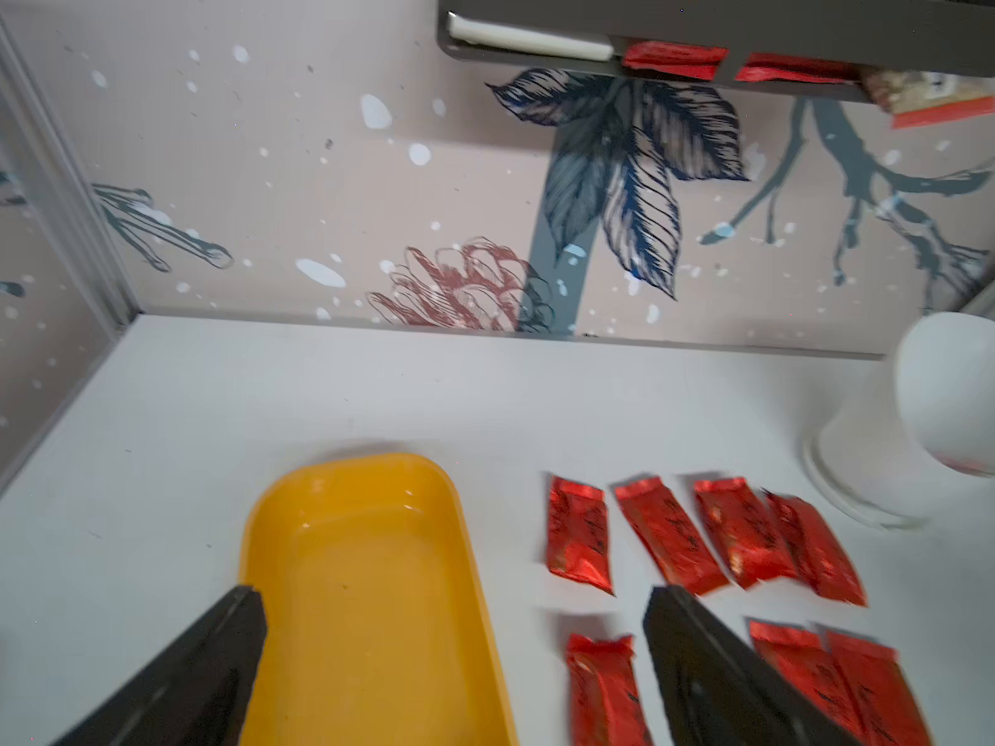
> does the shallow mustard-yellow plastic storage box at (372, 554) fall within 5 inches of gripper tips
No
